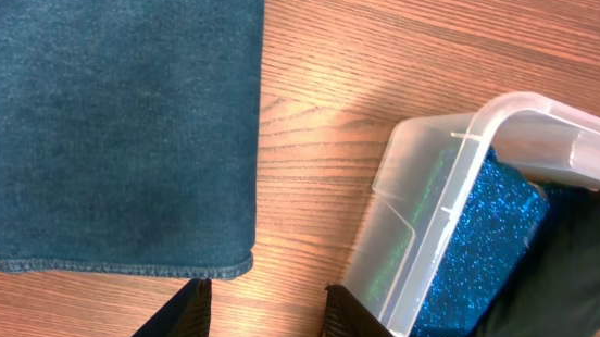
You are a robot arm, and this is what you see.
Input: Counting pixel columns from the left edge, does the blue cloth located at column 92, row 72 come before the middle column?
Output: Yes.
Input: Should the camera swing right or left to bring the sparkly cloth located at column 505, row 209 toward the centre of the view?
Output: Right.
